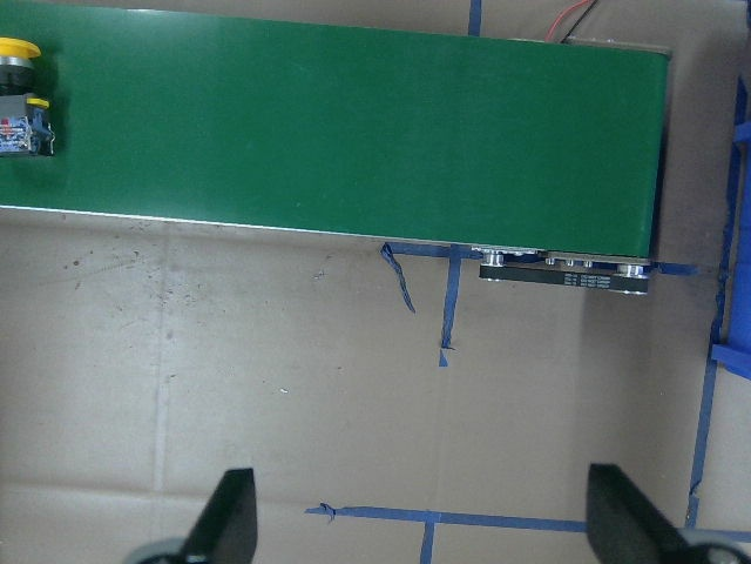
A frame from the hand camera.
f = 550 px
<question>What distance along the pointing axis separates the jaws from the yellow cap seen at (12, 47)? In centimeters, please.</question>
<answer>23.7 centimeters</answer>
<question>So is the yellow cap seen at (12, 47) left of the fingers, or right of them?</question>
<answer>left</answer>
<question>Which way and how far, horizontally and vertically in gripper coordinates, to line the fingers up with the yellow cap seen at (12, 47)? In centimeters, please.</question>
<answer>left by 26.6 centimeters and up by 19.5 centimeters</answer>
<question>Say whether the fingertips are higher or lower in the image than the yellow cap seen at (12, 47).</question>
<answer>lower</answer>
